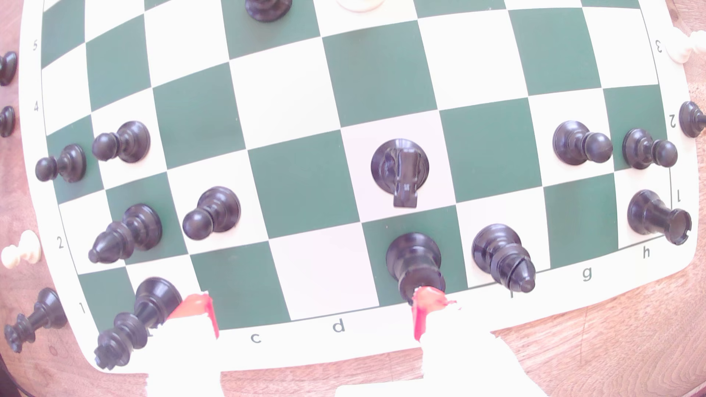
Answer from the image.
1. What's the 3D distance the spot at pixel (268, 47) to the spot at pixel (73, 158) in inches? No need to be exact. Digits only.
4
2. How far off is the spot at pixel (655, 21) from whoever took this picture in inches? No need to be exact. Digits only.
6
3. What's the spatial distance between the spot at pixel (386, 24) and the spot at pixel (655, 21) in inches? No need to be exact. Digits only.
5
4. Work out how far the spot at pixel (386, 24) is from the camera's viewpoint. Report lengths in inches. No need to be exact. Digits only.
6
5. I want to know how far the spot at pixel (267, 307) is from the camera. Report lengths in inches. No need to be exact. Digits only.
7
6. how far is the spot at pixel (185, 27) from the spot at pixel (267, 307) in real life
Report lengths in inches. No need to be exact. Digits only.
5
